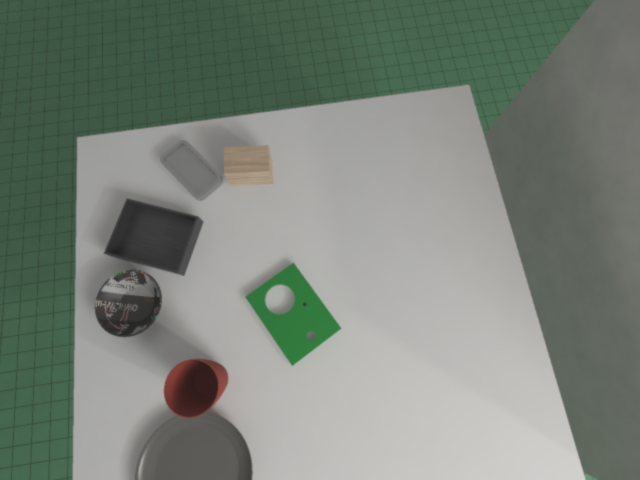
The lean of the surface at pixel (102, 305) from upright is 34 degrees.
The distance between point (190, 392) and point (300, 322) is 0.18 m.
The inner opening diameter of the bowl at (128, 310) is 0.09 m.
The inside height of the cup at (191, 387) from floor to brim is 0.09 m.
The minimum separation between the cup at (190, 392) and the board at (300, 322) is 0.08 m.
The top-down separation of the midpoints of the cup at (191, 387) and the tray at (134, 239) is 0.24 m.
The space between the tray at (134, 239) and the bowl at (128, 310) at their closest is 0.01 m.
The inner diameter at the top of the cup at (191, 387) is 0.07 m.
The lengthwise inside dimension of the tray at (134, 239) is 0.12 m.
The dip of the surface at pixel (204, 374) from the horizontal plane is 1 degree.
